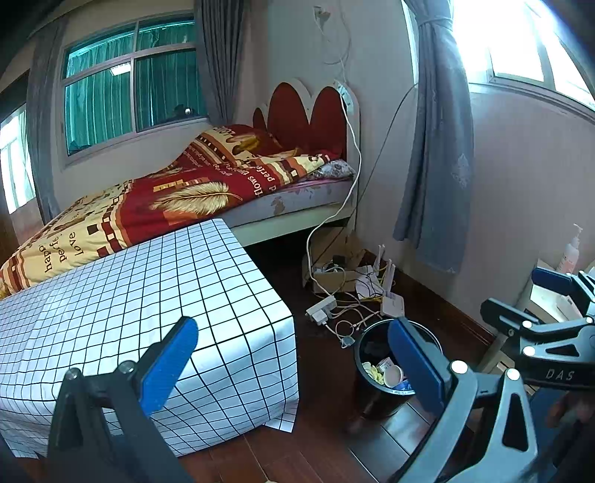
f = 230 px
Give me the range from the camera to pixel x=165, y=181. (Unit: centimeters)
100.3 cm.
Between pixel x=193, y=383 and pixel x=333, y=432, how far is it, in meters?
Around 0.463 m.
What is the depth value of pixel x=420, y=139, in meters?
It's about 0.587 m away.
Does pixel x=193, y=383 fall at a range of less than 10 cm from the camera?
no
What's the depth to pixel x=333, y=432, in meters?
The depth is 0.497 m.
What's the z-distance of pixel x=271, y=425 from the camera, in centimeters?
It's roughly 52.3 cm from the lens.
